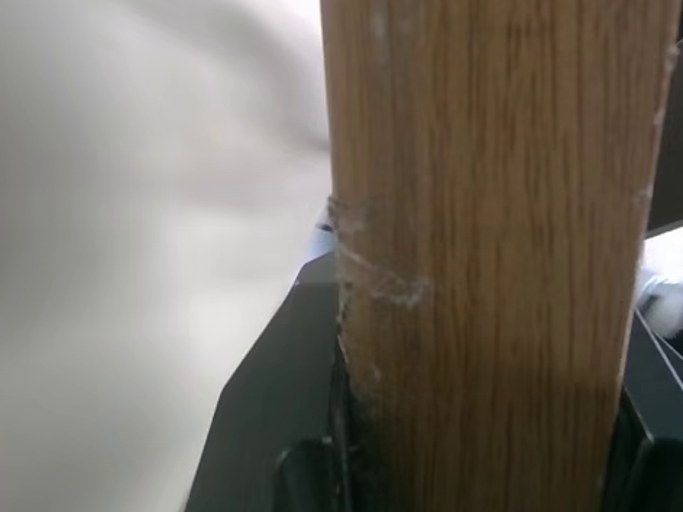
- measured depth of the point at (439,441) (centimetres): 6
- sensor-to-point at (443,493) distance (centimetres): 6
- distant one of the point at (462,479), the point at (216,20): point at (216,20)
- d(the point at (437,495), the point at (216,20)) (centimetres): 20
